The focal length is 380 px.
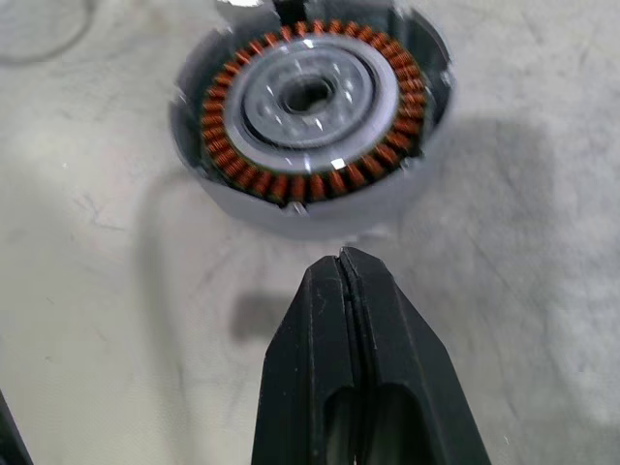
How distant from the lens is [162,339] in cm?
12.6

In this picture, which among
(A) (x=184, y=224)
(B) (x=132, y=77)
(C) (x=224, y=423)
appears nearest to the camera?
(C) (x=224, y=423)

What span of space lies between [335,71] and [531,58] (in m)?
0.075

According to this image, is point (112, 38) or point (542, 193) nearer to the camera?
point (542, 193)

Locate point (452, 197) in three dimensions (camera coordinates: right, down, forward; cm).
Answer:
(4.9, -1.2, 12.5)

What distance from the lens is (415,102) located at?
0.120 m

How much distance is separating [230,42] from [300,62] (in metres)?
0.030

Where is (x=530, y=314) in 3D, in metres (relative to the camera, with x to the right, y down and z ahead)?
(0.065, 0.023, 0.108)

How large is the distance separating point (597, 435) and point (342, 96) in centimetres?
11.9

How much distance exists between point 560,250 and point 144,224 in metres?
0.141

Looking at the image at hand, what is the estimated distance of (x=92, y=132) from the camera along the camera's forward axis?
6.67 inches

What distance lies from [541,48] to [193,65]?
132mm

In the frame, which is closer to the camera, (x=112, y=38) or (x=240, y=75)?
(x=240, y=75)

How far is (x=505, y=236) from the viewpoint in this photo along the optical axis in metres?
0.118

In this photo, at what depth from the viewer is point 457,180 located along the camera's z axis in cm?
12.7

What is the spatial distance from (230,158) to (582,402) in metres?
0.121

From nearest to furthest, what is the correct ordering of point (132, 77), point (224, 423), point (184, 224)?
point (224, 423) < point (184, 224) < point (132, 77)

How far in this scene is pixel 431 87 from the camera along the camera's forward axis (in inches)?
4.90

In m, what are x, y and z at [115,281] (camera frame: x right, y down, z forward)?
(-0.068, 0.018, 0.137)

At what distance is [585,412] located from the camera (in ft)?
0.319

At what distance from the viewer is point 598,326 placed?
103 mm

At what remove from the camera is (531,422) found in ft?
0.322
